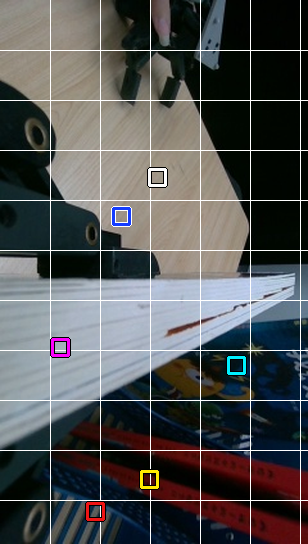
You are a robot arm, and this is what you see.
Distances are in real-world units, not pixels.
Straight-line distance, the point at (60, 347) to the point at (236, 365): 22cm.
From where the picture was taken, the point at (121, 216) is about 39cm away.
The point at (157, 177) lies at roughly 45cm from the camera.
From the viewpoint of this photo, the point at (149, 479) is 20cm away.
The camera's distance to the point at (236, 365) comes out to 25cm.
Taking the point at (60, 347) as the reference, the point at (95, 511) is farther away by 27cm.
